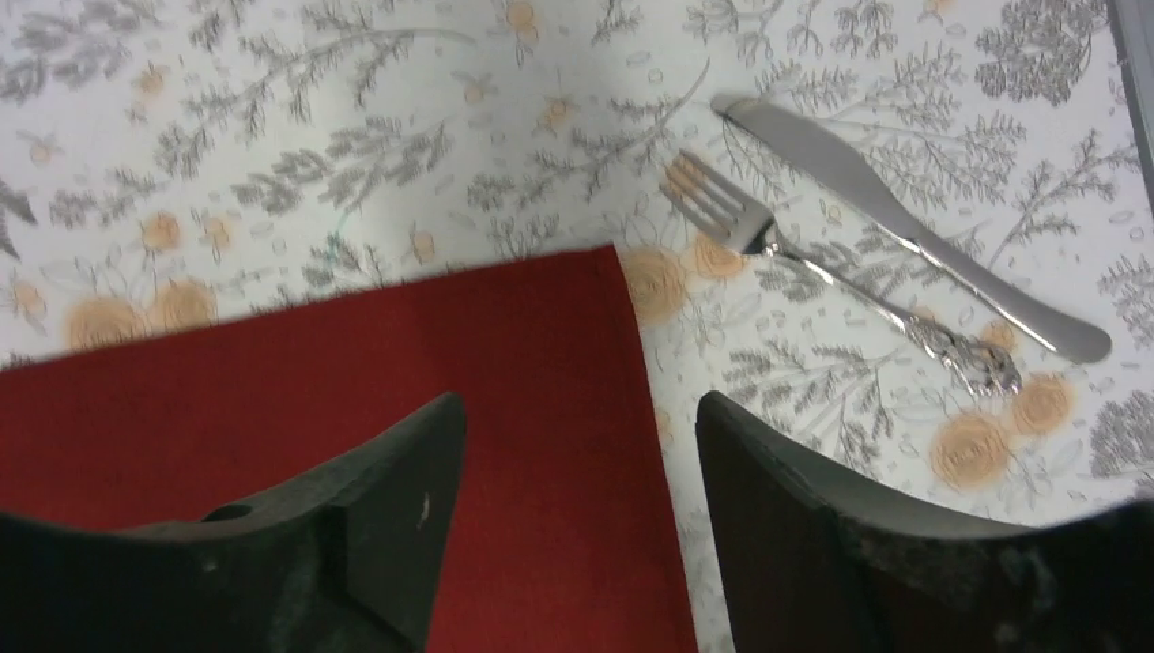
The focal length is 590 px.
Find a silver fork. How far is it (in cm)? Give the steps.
Position in the image: (735, 218)
Opposite edges: (666, 174), (1015, 392)
Size in pixels = √((1015 - 666)² + (392 - 174)²) = 411 px
Physical size ≈ 20.3 cm
Distance from the camera = focal length × physical size / size in pixels = 590 × 20.3 / 411 = 29.1 cm
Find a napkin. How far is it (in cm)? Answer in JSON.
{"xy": [158, 427], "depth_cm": 28.5}
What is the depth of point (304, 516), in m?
0.07
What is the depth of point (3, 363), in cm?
28.2
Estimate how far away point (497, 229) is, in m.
0.28
